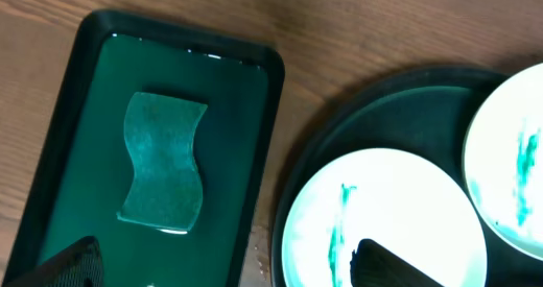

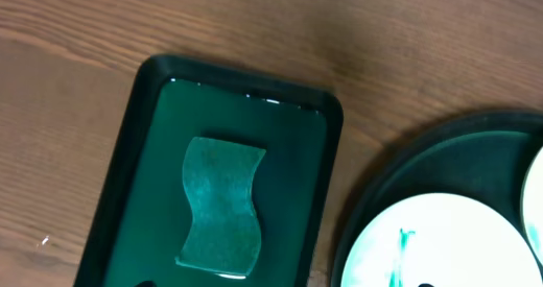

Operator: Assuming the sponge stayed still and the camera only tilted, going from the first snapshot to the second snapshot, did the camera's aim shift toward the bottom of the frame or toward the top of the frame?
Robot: toward the top of the frame
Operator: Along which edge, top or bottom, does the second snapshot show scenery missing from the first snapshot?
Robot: top
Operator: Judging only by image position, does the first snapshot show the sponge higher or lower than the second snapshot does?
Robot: higher
